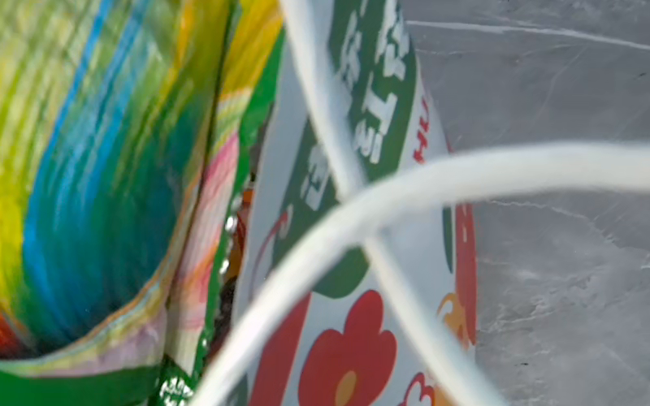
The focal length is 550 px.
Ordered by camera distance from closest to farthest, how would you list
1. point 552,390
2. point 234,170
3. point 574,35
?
point 234,170
point 552,390
point 574,35

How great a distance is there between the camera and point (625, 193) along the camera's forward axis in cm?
35.4

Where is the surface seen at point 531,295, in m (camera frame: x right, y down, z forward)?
(0.111, 0.050, 0.340)

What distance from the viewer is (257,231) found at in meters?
0.09

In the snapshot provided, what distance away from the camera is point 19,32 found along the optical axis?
66mm

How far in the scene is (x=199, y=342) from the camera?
0.283 ft

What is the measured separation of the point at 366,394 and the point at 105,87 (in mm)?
90

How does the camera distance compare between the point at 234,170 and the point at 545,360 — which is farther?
the point at 545,360

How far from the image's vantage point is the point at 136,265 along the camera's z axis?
85mm

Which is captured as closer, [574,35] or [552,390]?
[552,390]

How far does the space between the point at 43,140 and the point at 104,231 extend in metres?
0.02

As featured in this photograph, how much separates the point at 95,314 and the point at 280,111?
0.04 m

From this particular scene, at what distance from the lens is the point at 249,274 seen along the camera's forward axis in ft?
0.28

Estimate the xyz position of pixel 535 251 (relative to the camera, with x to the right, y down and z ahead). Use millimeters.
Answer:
(115, 27, 349)

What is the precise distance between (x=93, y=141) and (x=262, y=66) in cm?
2.8

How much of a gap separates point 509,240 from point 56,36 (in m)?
0.32

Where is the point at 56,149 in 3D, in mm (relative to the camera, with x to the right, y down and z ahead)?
(-38, -7, 71)

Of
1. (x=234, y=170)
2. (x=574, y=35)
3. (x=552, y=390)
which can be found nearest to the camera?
(x=234, y=170)

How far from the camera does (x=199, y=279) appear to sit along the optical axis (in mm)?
87

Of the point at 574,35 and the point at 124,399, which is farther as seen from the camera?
the point at 574,35

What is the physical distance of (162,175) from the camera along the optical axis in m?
0.08

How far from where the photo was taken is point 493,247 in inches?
13.89

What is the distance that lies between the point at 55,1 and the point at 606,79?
1.215 feet
